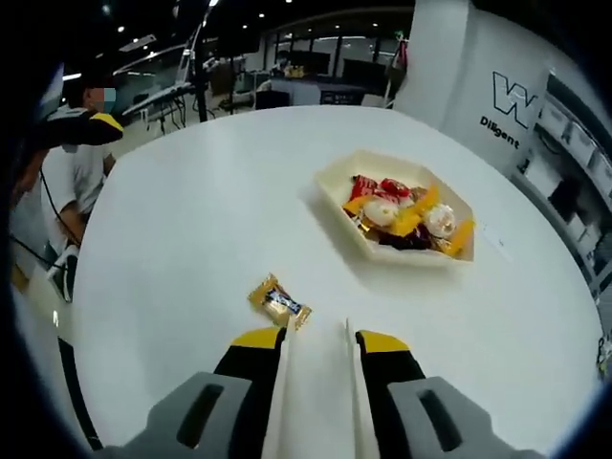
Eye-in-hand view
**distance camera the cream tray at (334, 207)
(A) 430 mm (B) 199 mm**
(B) 199 mm

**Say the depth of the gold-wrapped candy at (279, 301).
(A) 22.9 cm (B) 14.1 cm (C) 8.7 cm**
(B) 14.1 cm

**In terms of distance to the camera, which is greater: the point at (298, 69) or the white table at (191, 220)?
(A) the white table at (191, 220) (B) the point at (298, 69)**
(B) the point at (298, 69)

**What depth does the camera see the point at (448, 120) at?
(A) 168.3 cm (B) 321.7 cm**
(A) 168.3 cm

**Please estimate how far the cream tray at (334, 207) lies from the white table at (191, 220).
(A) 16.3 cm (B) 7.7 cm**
(A) 16.3 cm

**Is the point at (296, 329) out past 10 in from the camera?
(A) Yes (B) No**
(B) No

